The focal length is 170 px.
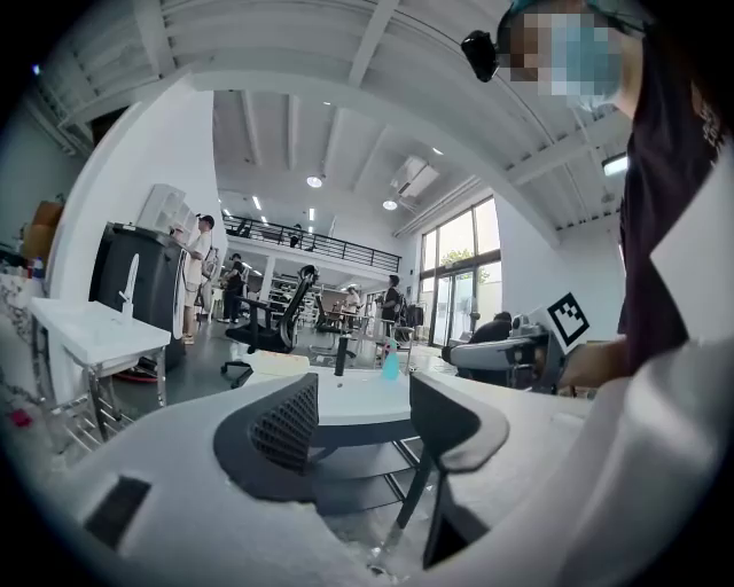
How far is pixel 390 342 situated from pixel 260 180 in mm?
8038

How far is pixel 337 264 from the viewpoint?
21.785 ft

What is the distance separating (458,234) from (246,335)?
19.401ft

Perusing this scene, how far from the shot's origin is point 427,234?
6633 millimetres

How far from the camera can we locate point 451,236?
538.1 centimetres

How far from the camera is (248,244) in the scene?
18.240ft

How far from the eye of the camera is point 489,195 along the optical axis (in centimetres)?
390.4

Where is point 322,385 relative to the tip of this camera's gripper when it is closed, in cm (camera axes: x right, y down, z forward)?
(-17.9, 32.2, 51.2)

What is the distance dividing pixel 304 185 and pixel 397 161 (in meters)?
3.799

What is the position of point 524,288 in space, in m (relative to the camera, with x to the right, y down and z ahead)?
(3.111, -0.042, 2.723)

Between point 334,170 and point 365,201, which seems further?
point 365,201

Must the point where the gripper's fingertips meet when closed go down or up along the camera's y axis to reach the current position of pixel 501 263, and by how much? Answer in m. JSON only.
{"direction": "up", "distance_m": 0.669}

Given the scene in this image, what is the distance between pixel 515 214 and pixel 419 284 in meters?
4.025

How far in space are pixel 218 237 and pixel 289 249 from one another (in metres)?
2.815

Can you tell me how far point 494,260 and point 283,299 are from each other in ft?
22.265

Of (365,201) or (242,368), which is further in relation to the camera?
(365,201)

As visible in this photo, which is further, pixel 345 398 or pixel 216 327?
pixel 216 327

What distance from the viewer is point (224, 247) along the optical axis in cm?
373.9

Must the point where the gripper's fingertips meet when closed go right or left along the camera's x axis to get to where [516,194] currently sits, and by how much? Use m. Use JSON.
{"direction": "right", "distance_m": 1.789}

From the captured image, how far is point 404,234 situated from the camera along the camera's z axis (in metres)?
7.427

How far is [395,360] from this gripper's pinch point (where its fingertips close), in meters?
0.790

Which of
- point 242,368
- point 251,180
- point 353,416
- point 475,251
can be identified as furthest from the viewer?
point 251,180

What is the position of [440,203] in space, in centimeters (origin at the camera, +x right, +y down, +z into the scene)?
(246.6, -288.6, 514.5)

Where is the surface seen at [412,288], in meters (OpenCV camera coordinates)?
(1.752, -0.083, 6.501)

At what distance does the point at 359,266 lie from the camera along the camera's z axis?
6935 millimetres

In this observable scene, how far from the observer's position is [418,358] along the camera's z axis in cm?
351.6

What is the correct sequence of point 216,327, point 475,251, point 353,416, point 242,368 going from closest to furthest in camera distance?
1. point 353,416
2. point 242,368
3. point 216,327
4. point 475,251
